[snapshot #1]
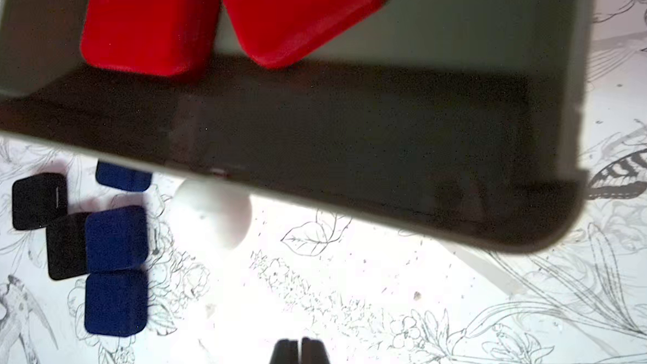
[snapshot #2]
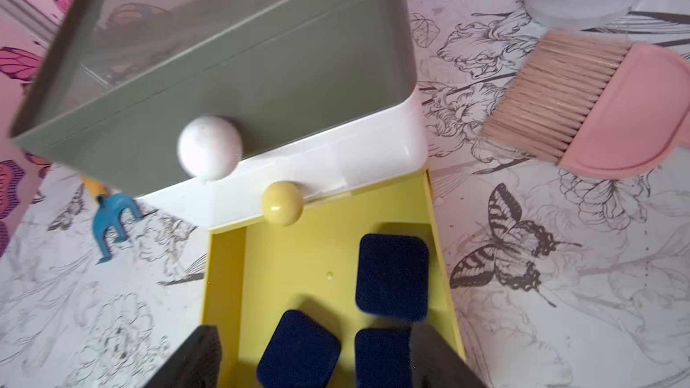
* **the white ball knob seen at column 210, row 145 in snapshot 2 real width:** 1 in
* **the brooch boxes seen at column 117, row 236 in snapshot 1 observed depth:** 14 in
